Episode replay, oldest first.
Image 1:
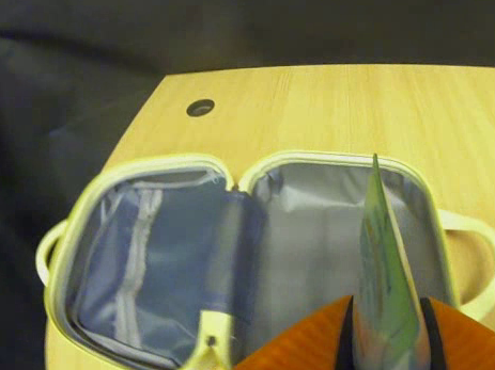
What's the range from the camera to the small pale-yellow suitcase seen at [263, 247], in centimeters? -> 39.5
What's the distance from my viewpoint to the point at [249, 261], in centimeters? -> 36.3
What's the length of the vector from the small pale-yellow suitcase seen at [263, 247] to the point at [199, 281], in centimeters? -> 9.1
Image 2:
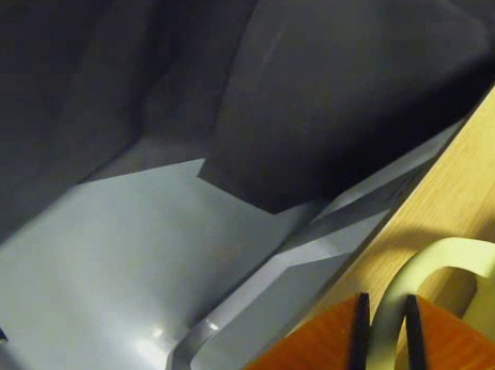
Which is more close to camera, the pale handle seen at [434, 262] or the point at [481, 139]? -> pale handle seen at [434, 262]
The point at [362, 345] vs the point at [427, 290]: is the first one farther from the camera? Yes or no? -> No
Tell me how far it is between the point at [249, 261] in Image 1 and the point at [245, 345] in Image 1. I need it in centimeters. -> 10.2
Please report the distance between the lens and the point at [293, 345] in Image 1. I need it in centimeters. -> 11.0
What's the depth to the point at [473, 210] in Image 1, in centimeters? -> 35.7
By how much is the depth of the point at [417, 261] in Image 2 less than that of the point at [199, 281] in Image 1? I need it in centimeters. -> 19.2
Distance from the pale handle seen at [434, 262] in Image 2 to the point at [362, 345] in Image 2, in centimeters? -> 8.6
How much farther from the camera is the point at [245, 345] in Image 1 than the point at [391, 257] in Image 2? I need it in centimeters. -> 8.4
